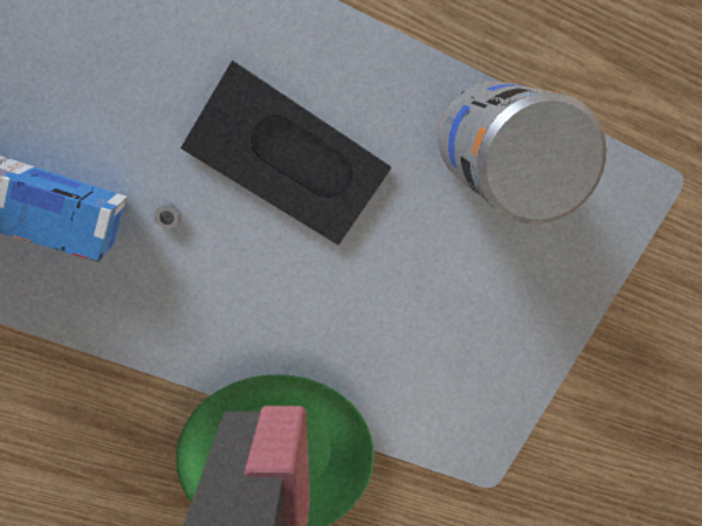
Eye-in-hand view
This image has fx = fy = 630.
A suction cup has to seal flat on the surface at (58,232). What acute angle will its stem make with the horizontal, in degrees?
90
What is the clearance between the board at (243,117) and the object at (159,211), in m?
0.039
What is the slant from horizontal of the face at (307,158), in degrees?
0
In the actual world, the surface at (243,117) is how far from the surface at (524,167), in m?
0.191
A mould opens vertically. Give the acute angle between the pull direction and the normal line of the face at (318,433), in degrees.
1
